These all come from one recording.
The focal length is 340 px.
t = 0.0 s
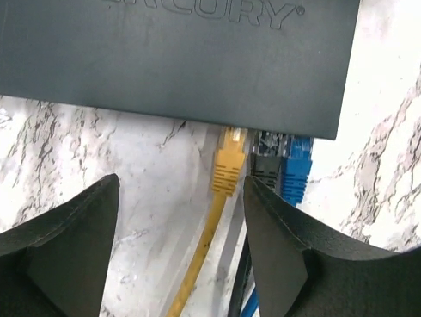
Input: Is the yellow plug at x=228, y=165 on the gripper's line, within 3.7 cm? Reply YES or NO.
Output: YES
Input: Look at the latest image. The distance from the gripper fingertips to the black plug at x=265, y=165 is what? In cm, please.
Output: 4.3 cm
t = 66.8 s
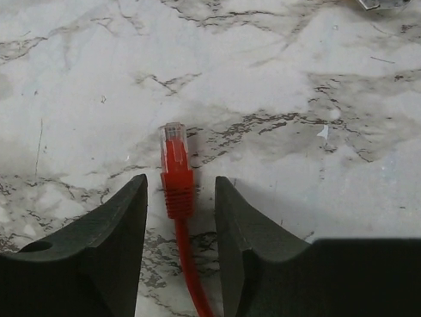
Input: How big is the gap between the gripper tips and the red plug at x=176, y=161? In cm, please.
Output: 1.0 cm
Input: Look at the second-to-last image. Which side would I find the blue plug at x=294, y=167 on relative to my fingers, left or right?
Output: Right
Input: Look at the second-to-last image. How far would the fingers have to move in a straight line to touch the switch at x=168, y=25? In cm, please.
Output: 6.8 cm
